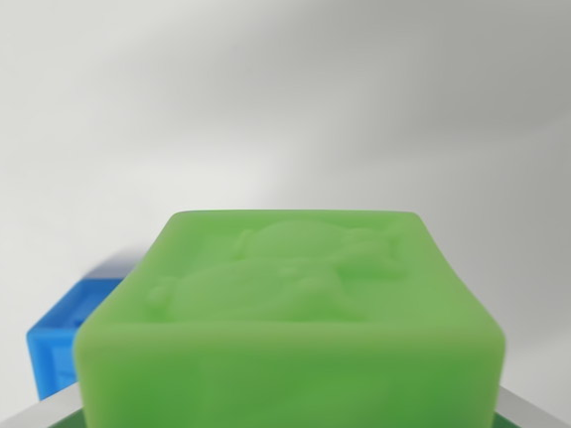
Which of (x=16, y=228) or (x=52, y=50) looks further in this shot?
(x=16, y=228)

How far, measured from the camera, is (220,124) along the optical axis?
0.753 feet

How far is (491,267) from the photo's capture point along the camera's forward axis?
0.811ft

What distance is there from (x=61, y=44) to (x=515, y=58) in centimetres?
19.6

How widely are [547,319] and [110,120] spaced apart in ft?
0.77

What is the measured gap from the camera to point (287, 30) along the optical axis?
0.22 m

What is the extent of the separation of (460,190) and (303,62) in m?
0.09

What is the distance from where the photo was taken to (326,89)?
0.22 meters

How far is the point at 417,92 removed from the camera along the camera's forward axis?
0.22 metres

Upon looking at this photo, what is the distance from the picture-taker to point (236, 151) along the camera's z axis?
0.23 meters

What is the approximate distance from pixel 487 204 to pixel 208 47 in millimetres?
147

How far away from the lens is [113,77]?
22.4 cm

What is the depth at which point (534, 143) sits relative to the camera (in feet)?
0.75

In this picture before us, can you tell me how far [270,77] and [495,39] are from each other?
9.8 centimetres

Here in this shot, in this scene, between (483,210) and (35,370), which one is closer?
(35,370)

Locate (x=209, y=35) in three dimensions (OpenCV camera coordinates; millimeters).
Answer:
(-33, -77, 218)

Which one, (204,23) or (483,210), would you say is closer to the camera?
(204,23)

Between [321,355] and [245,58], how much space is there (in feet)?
0.57

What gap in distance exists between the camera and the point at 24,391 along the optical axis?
10.90 inches

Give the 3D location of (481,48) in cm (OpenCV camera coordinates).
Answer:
(8.5, -7.2, 21.7)

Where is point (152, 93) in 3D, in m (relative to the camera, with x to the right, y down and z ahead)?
(-0.059, -0.053, 0.226)
